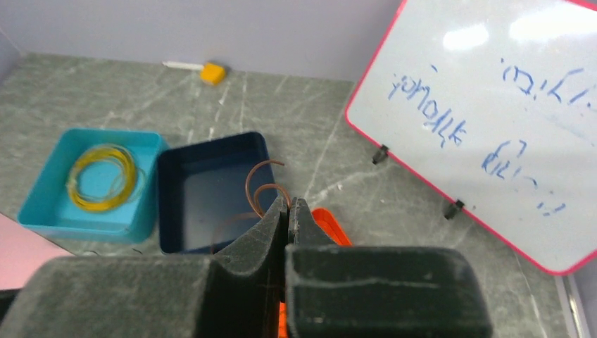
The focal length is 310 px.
1. Imagine wiping the image blank with a sideways stroke beginning at the left border. Does the yellow coil vanish ahead of the centre point?
yes
2. If you pull the navy tray at [204, 169] toward the centre of the photo, on which side of it are you, left or right?
right
3. Say the yellow coil is blown rightward. Does it drift toward the edge or the middle of the image?
the middle
